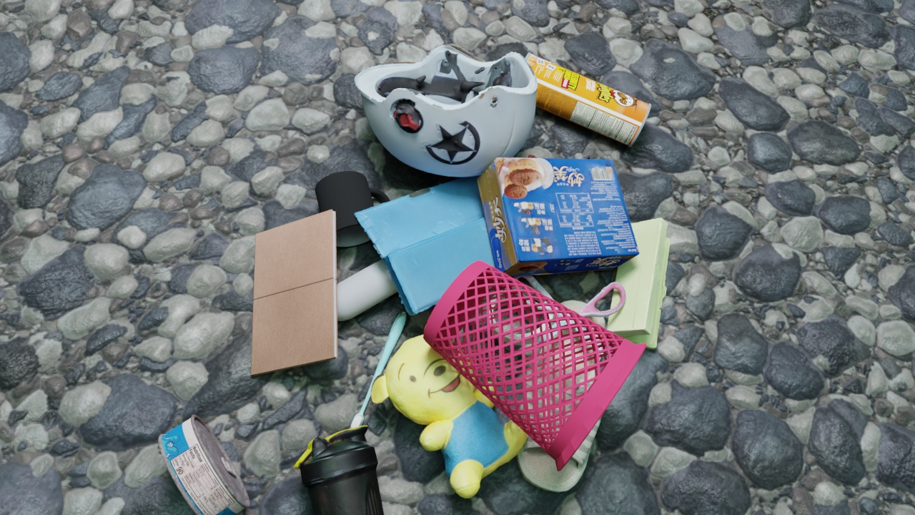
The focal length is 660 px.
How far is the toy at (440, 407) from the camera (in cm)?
86.4
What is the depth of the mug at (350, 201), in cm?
96.8
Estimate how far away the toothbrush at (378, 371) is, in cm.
90.9
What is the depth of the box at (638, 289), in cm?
98.0
